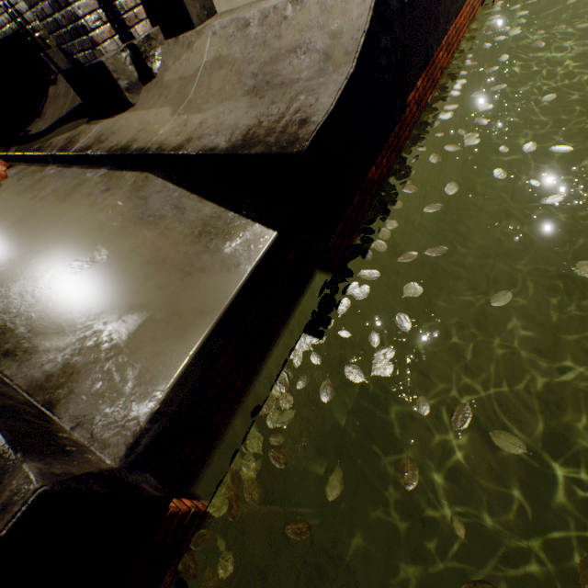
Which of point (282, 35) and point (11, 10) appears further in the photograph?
point (11, 10)

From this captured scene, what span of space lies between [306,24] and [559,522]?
635cm

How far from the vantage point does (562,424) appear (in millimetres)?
4535

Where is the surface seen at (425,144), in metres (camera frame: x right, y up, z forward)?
(1.76, 2.00, 3.94)

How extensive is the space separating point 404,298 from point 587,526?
12.6 feet

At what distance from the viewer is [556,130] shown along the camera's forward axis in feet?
26.2

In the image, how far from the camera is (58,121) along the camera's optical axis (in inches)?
146

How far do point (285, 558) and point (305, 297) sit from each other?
2.91m

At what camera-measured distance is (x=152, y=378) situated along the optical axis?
1.48 metres

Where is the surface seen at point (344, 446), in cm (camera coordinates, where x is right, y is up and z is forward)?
(75, -230, 443)

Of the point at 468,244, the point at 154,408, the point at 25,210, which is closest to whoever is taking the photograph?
the point at 154,408

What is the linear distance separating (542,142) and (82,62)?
10128 mm

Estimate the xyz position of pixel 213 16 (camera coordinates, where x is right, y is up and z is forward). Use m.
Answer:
(-0.76, 2.61, 2.77)

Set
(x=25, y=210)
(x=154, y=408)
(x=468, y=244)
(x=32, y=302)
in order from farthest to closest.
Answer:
(x=468, y=244) → (x=25, y=210) → (x=32, y=302) → (x=154, y=408)

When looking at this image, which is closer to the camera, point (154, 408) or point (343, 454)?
point (154, 408)

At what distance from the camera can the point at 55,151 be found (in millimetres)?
3109

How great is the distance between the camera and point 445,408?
15.7 ft

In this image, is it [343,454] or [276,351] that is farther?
[343,454]

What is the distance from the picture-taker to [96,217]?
2.14m

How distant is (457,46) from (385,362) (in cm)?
475

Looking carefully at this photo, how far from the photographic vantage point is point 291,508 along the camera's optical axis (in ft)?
10.2

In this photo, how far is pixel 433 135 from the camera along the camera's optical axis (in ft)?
13.6

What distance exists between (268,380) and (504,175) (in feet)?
8.67
